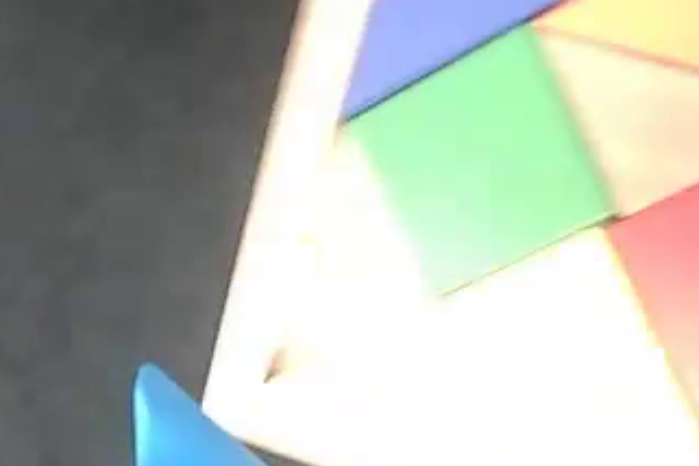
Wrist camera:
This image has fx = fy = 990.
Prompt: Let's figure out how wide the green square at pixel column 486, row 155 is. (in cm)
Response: Approx. 3.4 centimeters

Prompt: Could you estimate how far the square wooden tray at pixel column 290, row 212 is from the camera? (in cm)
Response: Approx. 18.8 centimeters

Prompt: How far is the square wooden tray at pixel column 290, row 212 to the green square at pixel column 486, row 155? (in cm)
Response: Approx. 3.7 centimeters

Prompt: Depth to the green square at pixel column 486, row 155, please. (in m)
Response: Approx. 0.173 meters

